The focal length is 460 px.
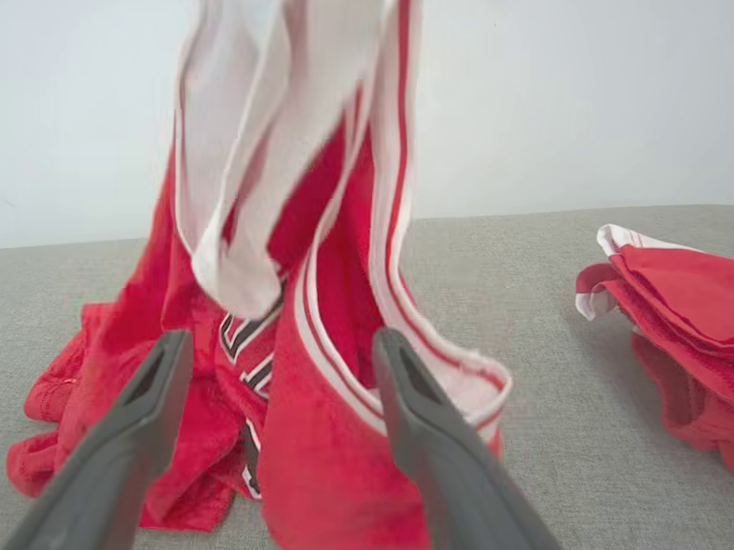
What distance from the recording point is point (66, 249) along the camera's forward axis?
18.38 inches

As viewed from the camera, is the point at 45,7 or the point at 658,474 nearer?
the point at 658,474

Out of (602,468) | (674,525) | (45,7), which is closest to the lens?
(674,525)

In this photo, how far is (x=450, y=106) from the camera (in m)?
0.567

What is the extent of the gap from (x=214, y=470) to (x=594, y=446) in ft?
0.603

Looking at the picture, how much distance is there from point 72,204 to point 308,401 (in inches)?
26.53

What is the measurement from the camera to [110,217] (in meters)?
0.650

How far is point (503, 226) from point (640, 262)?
0.203 meters

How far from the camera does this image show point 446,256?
390mm

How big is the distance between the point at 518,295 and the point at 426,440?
275mm

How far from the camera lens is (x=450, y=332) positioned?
303mm

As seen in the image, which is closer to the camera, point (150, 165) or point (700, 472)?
point (700, 472)

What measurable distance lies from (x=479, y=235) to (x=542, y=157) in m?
0.226

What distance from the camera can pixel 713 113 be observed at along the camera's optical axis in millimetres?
566

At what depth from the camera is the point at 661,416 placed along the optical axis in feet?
0.784

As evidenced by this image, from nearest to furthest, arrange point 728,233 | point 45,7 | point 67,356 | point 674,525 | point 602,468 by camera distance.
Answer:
point 674,525 → point 602,468 → point 67,356 → point 728,233 → point 45,7

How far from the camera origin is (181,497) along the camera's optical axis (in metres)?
0.195

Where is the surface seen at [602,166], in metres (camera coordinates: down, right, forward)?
(-0.131, 0.280, 0.600)

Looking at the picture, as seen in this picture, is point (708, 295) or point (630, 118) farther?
point (630, 118)

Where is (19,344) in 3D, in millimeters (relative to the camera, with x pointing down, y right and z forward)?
(53, -264, 309)

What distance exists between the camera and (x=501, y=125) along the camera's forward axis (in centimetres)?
57.8

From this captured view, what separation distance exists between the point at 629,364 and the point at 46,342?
0.388 metres

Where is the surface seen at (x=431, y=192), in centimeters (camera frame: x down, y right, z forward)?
(-10.8, 8.2, 62.2)
